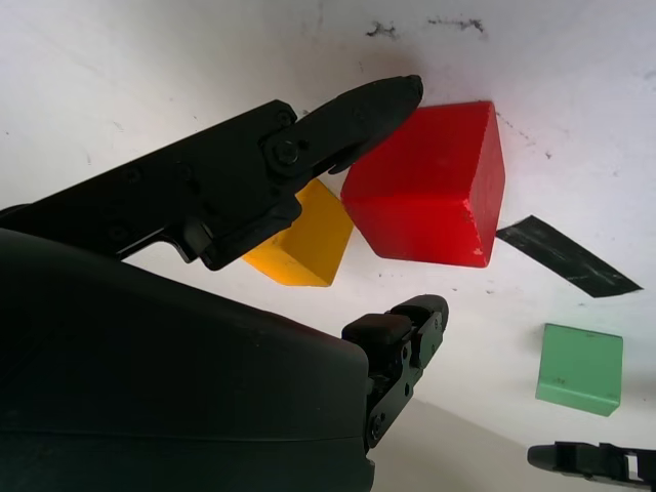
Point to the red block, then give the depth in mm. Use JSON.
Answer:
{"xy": [429, 183], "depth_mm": 135}

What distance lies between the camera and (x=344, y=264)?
1.106 ft

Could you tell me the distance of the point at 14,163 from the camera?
409 mm

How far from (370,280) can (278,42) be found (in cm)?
22.5

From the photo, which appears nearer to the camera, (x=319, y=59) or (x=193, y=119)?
(x=319, y=59)

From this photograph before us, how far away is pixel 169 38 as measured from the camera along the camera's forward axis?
178 mm

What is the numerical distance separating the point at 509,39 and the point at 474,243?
0.066m

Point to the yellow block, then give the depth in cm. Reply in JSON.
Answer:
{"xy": [308, 240], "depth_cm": 22.2}

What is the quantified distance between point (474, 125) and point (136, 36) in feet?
0.515

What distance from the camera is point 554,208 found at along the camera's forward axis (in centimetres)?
18.5

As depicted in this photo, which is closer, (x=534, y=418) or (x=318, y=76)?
(x=318, y=76)

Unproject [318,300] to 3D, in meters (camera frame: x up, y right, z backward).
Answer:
(-0.061, -0.021, -0.458)

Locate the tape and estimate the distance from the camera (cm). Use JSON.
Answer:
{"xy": [568, 257], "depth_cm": 21.5}

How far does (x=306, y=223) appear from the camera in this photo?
0.222m

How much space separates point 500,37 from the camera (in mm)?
126

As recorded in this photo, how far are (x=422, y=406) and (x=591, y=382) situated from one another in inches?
25.84

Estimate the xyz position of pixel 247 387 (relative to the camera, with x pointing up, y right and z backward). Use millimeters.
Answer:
(-23, -15, -67)

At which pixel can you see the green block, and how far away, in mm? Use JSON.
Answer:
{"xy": [579, 369], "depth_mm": 272}

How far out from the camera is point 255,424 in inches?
2.68

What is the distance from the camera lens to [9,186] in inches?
19.18

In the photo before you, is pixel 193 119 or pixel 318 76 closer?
pixel 318 76
